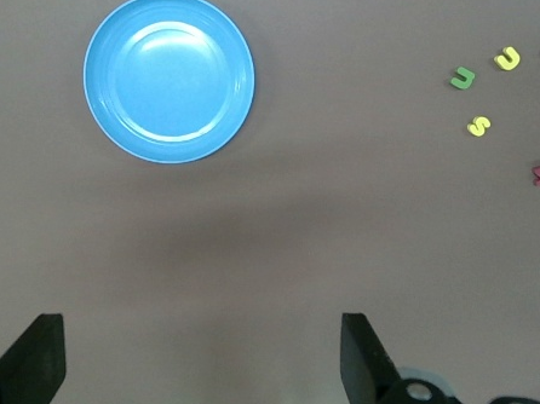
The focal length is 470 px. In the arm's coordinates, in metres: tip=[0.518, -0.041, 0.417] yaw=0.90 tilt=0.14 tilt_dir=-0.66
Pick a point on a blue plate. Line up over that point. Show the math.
Blue plate: at (170, 68)
Where the gripper would land: (224, 121)
Offset right in the picture ≈ -0.065 m
Offset up in the picture ≈ 0.064 m
Picture right, in the arm's axes = (cos(yaw), sin(yaw)) = (cos(0.90), sin(0.90)) = (0.622, 0.783)
Picture up, in the arm's axes = (-sin(yaw), cos(yaw)) = (-0.783, 0.622)
Move = offset right · picture right + offset up · picture up = -0.065 · (0.622, 0.783) + 0.064 · (-0.783, 0.622) = (-0.091, -0.011) m
Target = tip + move = (0.518, -0.041) + (-0.091, -0.011) = (0.427, -0.052) m
Distance to move = √((-0.091)² + (-0.011)²) = 0.092 m
Already lined up (within 0.02 m)? 0.092 ≥ 0.02, so no
